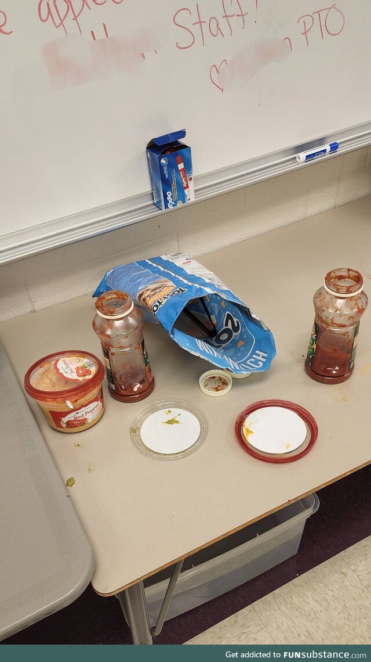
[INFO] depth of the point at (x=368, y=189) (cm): 164.8
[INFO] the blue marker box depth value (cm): 120.0
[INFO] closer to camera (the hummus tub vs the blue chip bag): hummus tub
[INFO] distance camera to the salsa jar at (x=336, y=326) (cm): 109.8
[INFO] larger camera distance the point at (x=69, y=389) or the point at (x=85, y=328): point at (x=85, y=328)
